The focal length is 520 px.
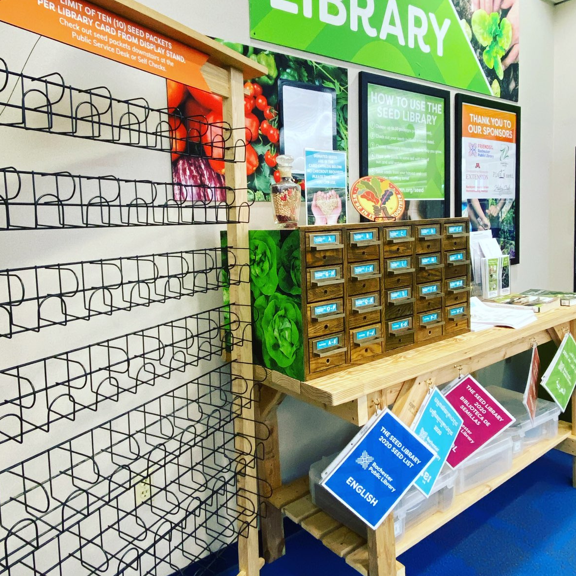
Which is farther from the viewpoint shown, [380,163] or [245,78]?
[380,163]

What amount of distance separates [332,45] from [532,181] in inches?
67.9

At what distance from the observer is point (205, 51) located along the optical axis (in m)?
1.20

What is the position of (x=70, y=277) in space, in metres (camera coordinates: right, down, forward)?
(-0.58, -0.03, 1.39)

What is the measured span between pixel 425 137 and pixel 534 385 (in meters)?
1.17

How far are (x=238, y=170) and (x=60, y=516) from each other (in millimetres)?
1039

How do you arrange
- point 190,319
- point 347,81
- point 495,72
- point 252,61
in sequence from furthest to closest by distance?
1. point 495,72
2. point 347,81
3. point 190,319
4. point 252,61

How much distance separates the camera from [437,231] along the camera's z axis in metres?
1.66

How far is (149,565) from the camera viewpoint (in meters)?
1.58

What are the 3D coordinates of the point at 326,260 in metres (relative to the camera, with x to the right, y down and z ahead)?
(0.10, -0.07, 1.33)

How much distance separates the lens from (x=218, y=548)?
177 cm

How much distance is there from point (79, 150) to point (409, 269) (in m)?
0.98

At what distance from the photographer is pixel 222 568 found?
1.78 m

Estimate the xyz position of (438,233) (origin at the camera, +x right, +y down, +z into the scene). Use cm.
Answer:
(47, -17, 166)

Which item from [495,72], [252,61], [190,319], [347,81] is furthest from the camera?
[495,72]

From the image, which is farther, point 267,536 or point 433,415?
point 267,536

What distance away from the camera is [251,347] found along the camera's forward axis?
1.43 metres

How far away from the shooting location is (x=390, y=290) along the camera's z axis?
1.51 m

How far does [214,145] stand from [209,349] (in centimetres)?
64

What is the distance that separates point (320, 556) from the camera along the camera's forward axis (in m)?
1.85

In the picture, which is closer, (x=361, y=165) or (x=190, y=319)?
(x=190, y=319)

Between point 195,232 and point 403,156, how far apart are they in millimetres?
1074

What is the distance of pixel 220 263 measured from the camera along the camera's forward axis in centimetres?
171
